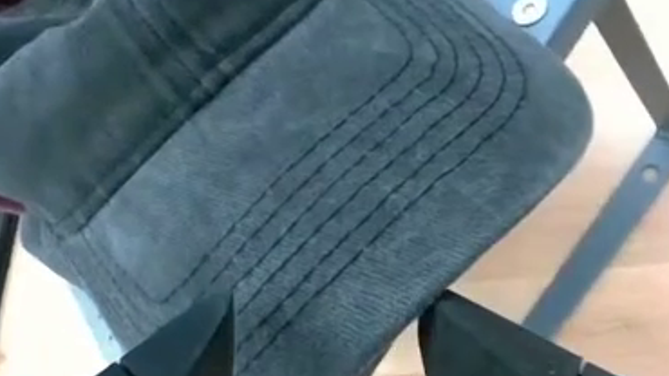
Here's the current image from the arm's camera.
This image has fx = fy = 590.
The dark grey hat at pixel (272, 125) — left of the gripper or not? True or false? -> True
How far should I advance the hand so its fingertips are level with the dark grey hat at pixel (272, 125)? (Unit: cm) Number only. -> 2.9
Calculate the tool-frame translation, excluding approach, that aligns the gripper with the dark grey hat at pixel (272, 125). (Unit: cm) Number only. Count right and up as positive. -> -1.0, 2.9
